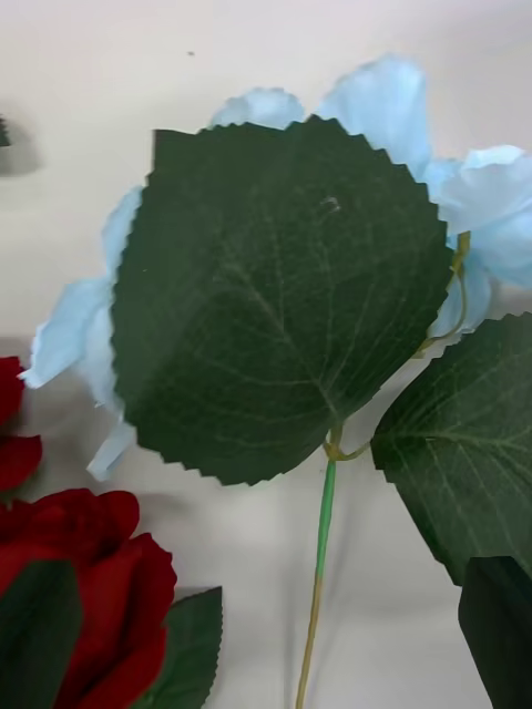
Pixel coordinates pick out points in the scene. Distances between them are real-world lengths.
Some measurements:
The straight-line distance between the spot at pixel (x=295, y=639) and the spot at pixel (x=188, y=639) is 0.043 m.
As the crow flies, the spot at pixel (x=222, y=547) to the spot at pixel (x=62, y=338) is 0.115 m.
The distance separating the spot at pixel (x=339, y=503) and the spot at pixel (x=193, y=51) is roughly 0.209 m.
The camera is separated from the spot at pixel (x=221, y=52) by 0.195 m.
Along the camera's viewing axis, the spot at pixel (x=222, y=547) is 0.180 m out.
From where the picture was taken, the spot at pixel (x=62, y=338) is about 0.111 m away.
